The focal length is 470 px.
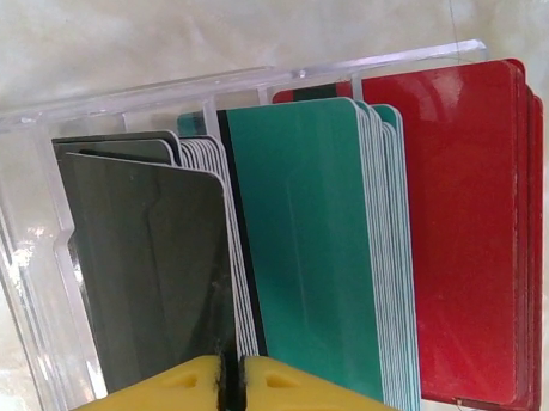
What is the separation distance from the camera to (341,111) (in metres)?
0.093

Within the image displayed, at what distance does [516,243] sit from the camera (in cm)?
11.0

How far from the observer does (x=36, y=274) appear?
0.131 metres

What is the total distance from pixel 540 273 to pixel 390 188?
48 millimetres

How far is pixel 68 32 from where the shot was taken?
12.5 cm

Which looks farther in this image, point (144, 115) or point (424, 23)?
point (424, 23)

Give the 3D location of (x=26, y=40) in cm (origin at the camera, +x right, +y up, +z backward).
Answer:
(-6.6, 4.5, -12.0)

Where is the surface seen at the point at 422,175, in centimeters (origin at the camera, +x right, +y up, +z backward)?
(3.3, 0.7, -11.0)

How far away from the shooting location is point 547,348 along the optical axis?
26.9 cm

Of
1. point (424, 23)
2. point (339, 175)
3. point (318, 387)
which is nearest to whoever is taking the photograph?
point (318, 387)

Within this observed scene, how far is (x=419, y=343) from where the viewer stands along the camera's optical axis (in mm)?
122

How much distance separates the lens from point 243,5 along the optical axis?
0.488 feet

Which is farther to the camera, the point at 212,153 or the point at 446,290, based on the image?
the point at 446,290

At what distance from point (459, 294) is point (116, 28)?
0.379 ft

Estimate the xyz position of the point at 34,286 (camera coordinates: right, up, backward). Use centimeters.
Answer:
(-7.0, -2.4, -13.1)

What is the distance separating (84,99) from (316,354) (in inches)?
3.66

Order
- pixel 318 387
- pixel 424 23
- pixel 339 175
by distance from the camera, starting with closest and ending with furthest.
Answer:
pixel 318 387 < pixel 339 175 < pixel 424 23

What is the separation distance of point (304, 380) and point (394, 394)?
0.128 feet

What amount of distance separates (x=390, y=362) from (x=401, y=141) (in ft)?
0.158

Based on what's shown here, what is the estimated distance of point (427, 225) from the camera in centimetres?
11.2

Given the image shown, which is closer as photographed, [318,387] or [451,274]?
[318,387]

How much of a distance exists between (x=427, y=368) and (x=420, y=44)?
124 millimetres

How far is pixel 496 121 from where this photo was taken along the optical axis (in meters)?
0.104
